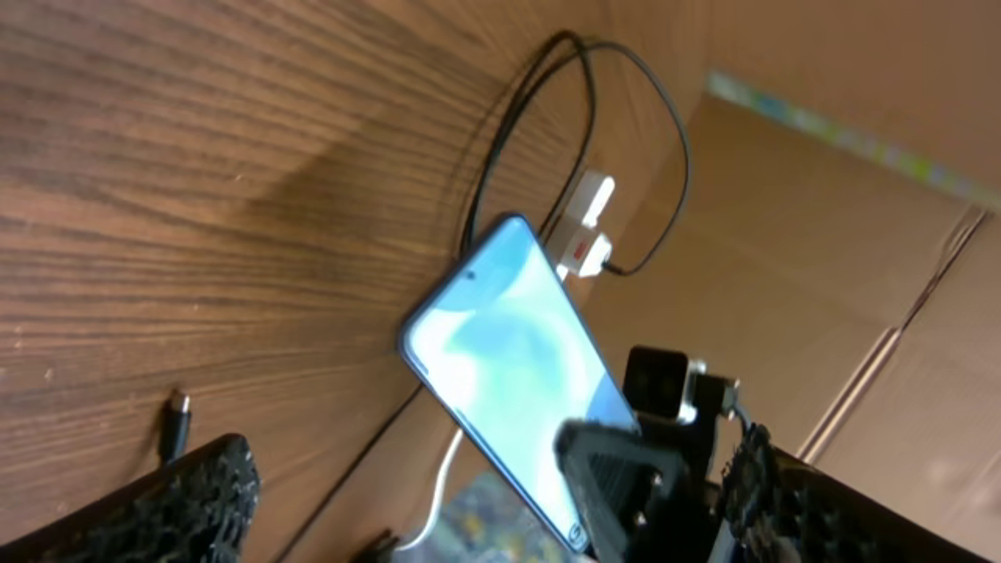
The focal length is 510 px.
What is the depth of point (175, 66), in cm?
14.8
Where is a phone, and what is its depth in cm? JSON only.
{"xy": [498, 351], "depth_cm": 19.6}
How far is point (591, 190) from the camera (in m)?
0.528
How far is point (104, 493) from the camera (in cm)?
20.9
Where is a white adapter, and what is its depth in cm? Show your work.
Pixel: (579, 247)
Endpoints: (577, 276), (582, 175)
Size in pixels = sqrt((582 - 577)^2 + (276 - 175)^2) = 101 px
Real size: about 10.7 cm
Distance = focal length * real size / size in pixels = 510 * 10.7 / 101 = 54.0 cm
